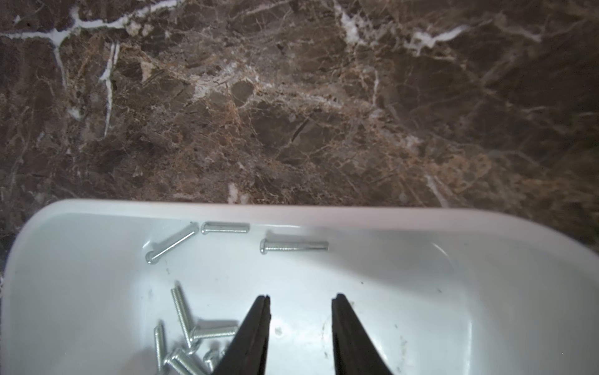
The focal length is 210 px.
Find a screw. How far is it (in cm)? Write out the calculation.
Position in the image: (267, 245)
Edges: (260, 246), (328, 246)
Span in pixels = 328 − 260 = 68 px
Actual span ≈ 4.5 cm
Distance from the camera = focal length × actual span ÷ span in pixels = 210 × 4.5 ÷ 68 = 13.9 cm
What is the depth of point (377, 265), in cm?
12.4
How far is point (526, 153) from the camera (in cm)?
11.0
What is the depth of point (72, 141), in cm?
18.4
